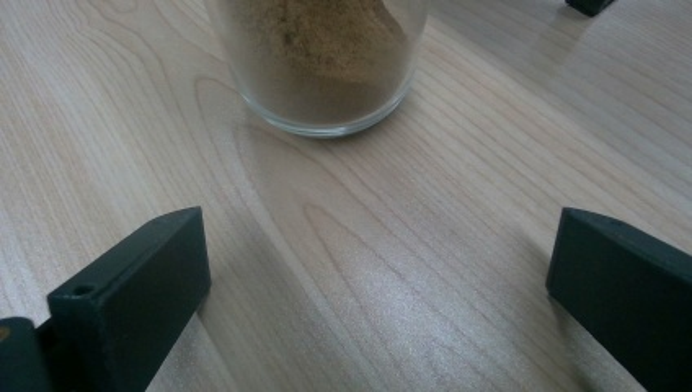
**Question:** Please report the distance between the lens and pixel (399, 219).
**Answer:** 11.3 centimeters

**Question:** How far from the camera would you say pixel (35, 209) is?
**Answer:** 11.7 centimeters

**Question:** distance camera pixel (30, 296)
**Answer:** 10.4 centimeters

